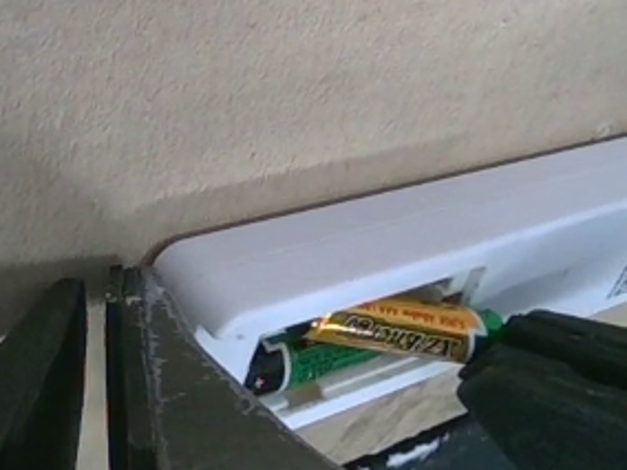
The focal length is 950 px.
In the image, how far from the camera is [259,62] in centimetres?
14.1

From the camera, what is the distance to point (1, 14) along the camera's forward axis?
0.352 feet

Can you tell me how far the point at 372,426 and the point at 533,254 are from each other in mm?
81

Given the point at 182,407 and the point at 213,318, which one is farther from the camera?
the point at 213,318

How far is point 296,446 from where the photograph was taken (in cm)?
8.5

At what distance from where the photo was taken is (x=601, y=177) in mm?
207

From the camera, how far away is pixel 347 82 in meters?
0.157

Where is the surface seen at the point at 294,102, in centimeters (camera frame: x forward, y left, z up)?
(15.2, 0.3, 2.1)

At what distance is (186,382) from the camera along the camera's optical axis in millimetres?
97

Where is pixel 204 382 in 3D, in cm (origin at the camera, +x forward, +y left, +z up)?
(9.8, 1.1, -1.5)

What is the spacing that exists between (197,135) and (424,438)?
15.6 cm

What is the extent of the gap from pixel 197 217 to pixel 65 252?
24 mm

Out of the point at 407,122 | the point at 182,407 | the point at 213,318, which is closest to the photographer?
the point at 182,407

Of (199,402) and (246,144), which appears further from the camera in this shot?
(246,144)

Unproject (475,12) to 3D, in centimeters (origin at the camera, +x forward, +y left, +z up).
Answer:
(16.7, -2.7, 3.9)

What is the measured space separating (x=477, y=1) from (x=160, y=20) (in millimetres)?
64

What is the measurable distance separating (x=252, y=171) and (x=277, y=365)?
3.2 centimetres

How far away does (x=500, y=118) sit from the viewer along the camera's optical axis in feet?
0.634

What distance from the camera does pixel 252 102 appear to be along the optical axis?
145 mm

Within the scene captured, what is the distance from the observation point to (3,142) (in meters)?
0.120

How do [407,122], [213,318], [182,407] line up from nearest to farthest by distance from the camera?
[182,407] → [213,318] → [407,122]

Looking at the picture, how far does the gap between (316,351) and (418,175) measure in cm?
4.3
